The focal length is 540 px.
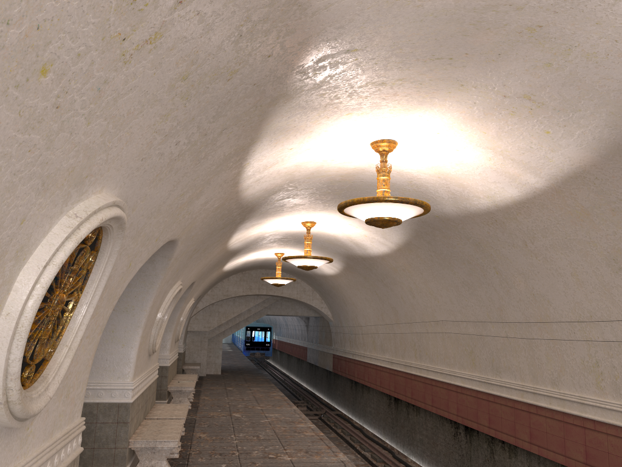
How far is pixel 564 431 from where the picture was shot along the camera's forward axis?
708 centimetres

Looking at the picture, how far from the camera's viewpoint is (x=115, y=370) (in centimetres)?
682

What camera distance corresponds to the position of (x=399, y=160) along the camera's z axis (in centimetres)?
655

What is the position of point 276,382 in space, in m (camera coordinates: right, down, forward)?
(-1.90, 8.26, 29.82)

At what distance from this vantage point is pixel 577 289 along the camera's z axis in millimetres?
6475

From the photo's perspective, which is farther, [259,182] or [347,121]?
[259,182]

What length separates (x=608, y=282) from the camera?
5940mm

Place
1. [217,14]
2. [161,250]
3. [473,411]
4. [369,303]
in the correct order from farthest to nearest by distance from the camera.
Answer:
[369,303]
[473,411]
[161,250]
[217,14]

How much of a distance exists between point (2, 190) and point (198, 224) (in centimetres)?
445

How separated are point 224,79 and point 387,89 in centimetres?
196

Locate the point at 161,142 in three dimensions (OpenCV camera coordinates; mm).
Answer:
(-837, -508, 3013)

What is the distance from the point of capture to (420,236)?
9.16 m

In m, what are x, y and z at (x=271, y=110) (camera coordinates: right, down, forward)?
(-0.30, -0.93, 4.08)

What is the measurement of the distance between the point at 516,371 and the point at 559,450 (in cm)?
134

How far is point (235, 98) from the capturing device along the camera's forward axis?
337cm

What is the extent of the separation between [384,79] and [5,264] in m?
3.17

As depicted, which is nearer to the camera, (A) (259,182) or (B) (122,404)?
(A) (259,182)

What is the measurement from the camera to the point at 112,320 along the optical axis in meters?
6.81

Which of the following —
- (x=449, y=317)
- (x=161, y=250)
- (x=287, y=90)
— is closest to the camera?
(x=287, y=90)

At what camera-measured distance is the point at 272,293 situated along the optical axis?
19858 millimetres

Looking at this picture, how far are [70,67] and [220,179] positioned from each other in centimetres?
335

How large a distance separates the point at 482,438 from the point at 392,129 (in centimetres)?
637
